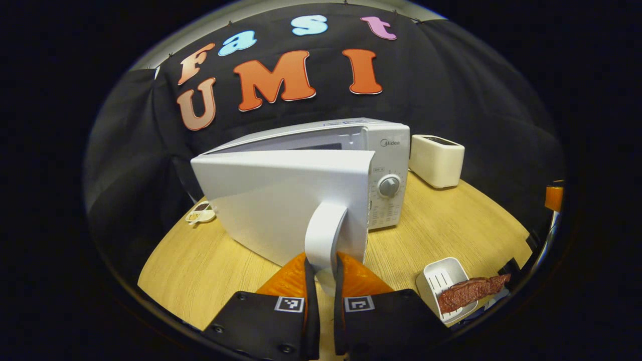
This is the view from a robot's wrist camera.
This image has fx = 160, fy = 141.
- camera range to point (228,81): 0.52 m
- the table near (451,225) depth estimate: 0.28 m
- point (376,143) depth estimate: 0.23 m
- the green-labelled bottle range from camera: Not visible
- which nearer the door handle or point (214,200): The door handle
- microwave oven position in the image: (301,195)
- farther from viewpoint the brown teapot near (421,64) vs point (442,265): Brown teapot not found
